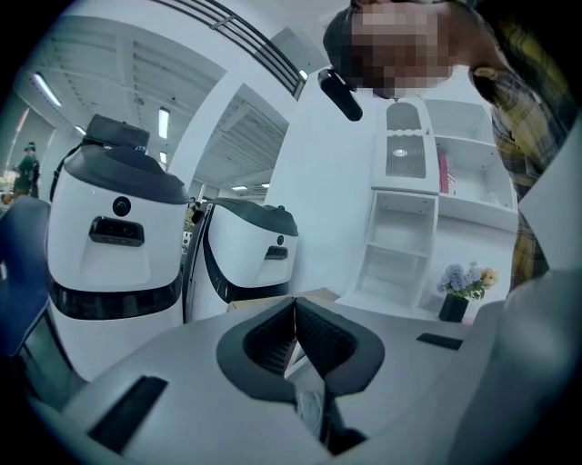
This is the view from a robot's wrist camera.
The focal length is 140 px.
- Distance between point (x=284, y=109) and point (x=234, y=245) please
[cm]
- Approx. 184.6 centimetres
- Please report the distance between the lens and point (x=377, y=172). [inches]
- Approx. 21.5 inches
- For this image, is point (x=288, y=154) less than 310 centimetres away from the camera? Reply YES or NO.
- YES
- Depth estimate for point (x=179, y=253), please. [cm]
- Approx. 45.3 centimetres
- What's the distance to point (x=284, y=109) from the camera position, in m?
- Approx. 1.414 metres
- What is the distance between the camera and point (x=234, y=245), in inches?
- Approx. 22.3 inches
